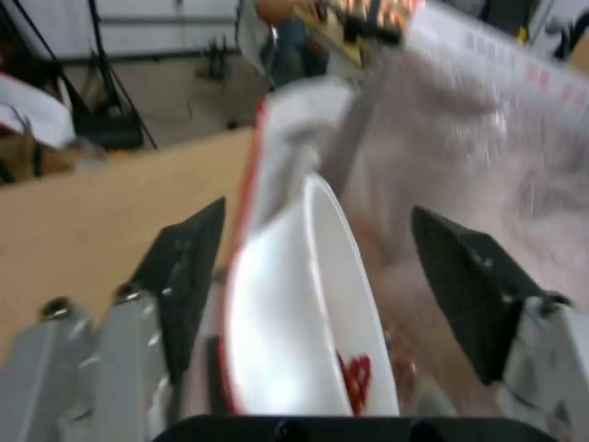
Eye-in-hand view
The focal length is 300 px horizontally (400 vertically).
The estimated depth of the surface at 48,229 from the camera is 17.2 in.
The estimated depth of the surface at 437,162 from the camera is 12.1 in.
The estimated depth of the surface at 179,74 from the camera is 103.1 in.
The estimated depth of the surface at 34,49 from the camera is 83.8 in.
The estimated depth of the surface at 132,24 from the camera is 96.6 in.
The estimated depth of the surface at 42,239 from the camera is 16.8 in.
